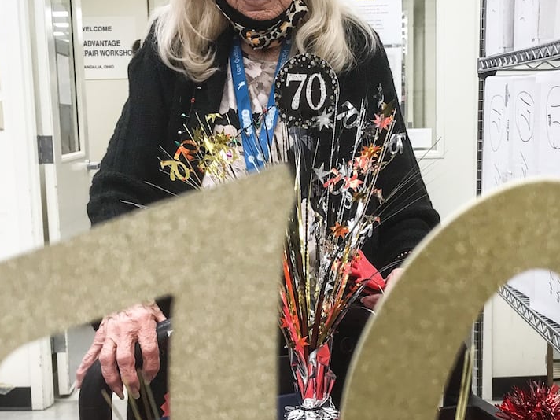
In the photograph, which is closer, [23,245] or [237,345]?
[237,345]

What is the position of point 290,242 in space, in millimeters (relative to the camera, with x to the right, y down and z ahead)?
(14, 43, 1171)

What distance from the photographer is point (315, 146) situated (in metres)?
1.46

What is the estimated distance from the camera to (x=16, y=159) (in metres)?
3.73

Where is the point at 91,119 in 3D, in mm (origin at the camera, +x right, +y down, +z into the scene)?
(-1304, -615, 6410)

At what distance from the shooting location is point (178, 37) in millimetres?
1831

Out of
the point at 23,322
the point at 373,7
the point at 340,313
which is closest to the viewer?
the point at 23,322

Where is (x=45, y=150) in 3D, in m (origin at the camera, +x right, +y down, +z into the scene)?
(-0.97, -0.24, 3.83)

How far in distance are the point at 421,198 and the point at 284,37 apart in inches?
16.9

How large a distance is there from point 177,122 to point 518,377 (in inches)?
102

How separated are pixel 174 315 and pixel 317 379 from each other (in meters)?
0.81

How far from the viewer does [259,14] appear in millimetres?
1810

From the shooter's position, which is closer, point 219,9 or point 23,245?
point 219,9

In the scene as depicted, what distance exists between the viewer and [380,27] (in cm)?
353

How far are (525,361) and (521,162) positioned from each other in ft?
6.86

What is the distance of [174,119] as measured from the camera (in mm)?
1814

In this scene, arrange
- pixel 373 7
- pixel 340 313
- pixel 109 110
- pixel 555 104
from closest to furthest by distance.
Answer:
pixel 340 313, pixel 555 104, pixel 373 7, pixel 109 110

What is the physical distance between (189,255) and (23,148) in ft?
11.2

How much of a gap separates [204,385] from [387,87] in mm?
1502

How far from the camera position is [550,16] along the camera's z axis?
172 centimetres

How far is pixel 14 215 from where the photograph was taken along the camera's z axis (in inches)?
148

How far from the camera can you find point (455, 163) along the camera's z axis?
364 cm

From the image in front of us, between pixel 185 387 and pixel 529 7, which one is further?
pixel 529 7
